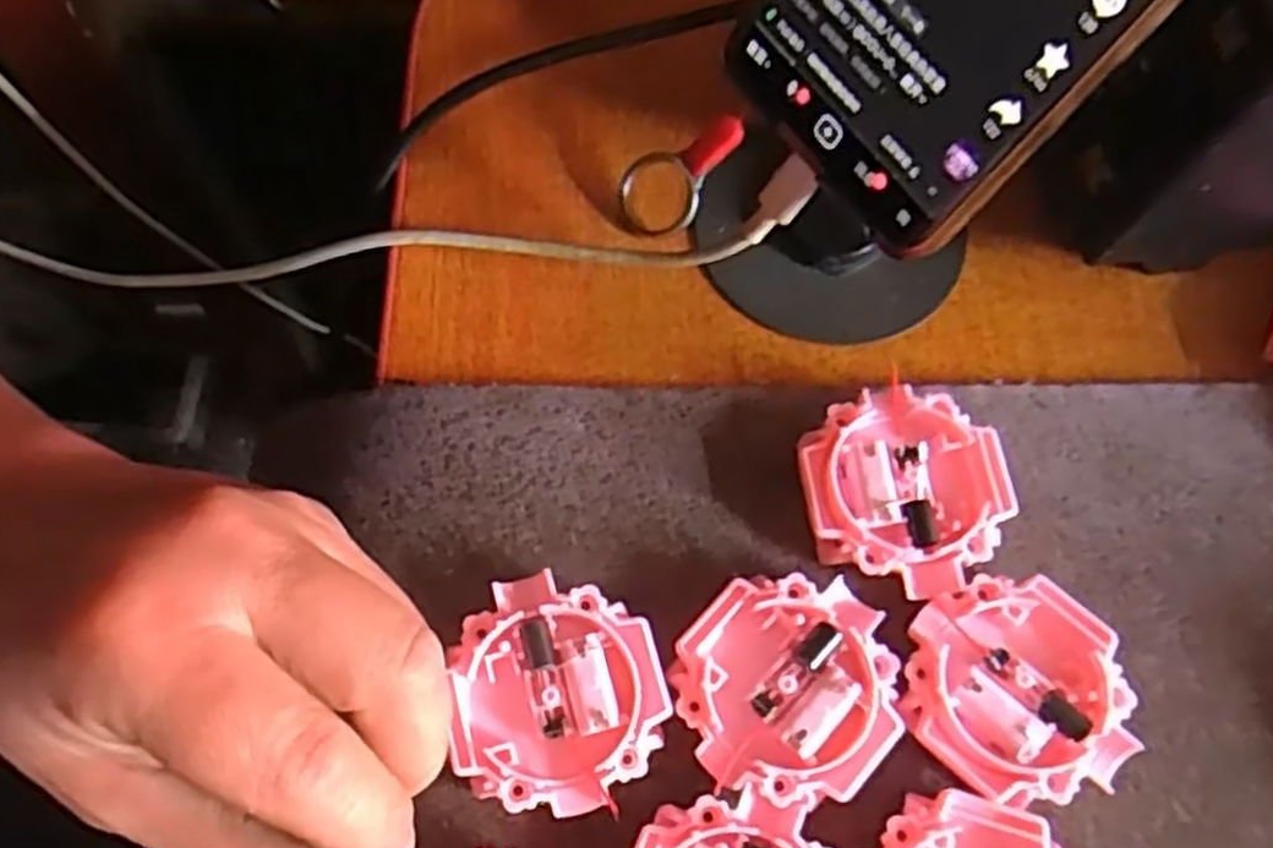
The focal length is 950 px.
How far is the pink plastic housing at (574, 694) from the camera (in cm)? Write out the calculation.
Opposite edges: (552, 575), (552, 814)
True size: about 5.8 cm
Apparent size = 814 - 575 = 239 px
Distance from the camera = focal length * true size / apparent size = 950 * 5.8 / 239 = 23.1 cm
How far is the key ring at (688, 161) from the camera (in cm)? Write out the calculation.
Opposite edges: (617, 203), (745, 137)
True size: about 4.2 cm
Apparent size = sqrt((745 - 617)^2 + (203 - 137)^2) = 144 px
Distance from the camera = focal length * true size / apparent size = 950 * 4.2 / 144 = 27.7 cm
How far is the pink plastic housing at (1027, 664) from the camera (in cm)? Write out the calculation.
Opposite edges: (900, 699), (1136, 699)
True size: about 5.8 cm
Apparent size = 1136 - 900 = 236 px
Distance from the camera = focal length * true size / apparent size = 950 * 5.8 / 236 = 23.3 cm
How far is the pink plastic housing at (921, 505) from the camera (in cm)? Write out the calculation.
Opposite edges: (803, 491), (1016, 492)
True size: about 5.6 cm
Apparent size = sqrt((1016 - 803)^2 + (492 - 491)^2) = 213 px
Distance from the camera = focal length * true size / apparent size = 950 * 5.6 / 213 = 25.0 cm
